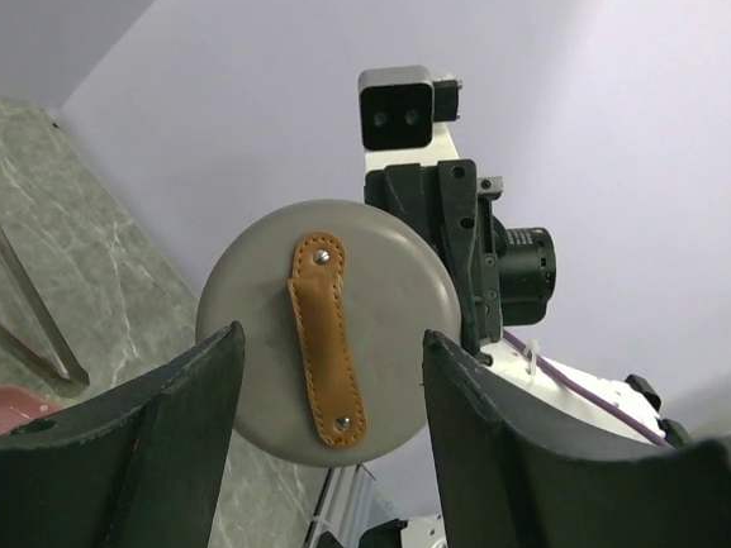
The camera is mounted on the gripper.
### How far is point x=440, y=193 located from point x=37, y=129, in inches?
26.2

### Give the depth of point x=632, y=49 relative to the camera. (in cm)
65.1

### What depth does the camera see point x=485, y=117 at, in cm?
69.2

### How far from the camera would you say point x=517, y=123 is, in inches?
27.2

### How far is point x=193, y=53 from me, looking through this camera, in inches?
28.1

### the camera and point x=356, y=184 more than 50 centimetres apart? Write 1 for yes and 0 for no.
1

